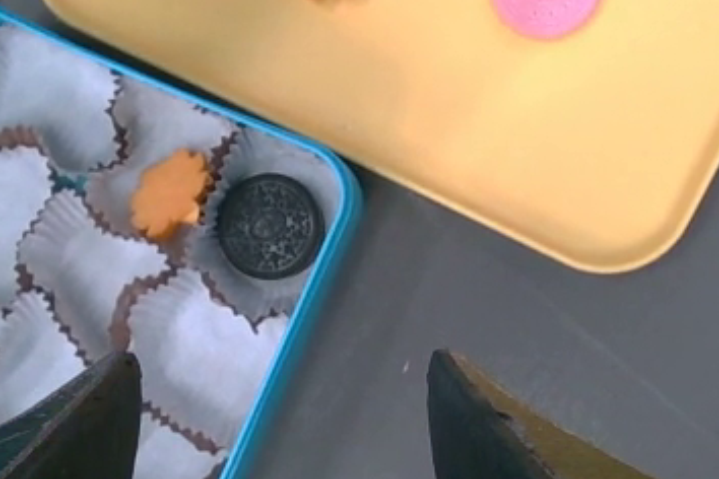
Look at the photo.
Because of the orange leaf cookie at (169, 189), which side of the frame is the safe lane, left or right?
Right.
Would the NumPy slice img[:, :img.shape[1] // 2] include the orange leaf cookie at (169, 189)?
Yes.
